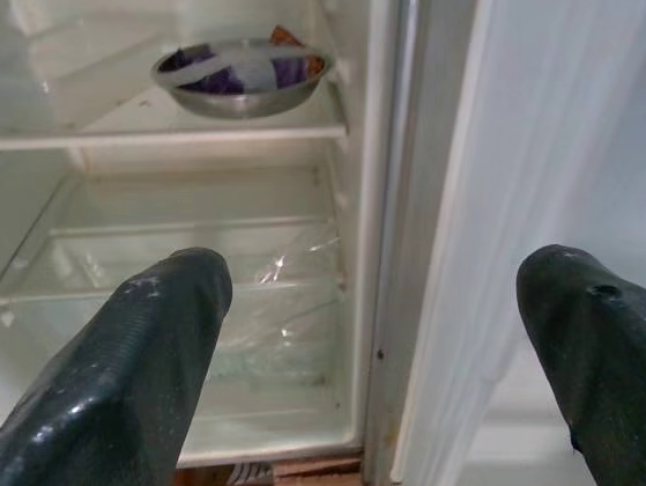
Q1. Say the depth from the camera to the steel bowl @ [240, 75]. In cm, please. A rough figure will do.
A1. The steel bowl @ [240, 75] has a depth from the camera of 42 cm.

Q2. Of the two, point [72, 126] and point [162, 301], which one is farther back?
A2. Of the pair point [72, 126] and point [162, 301], the one farther out is point [72, 126].

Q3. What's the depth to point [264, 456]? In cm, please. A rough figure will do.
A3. In this image, the depth of point [264, 456] is roughly 62 cm.

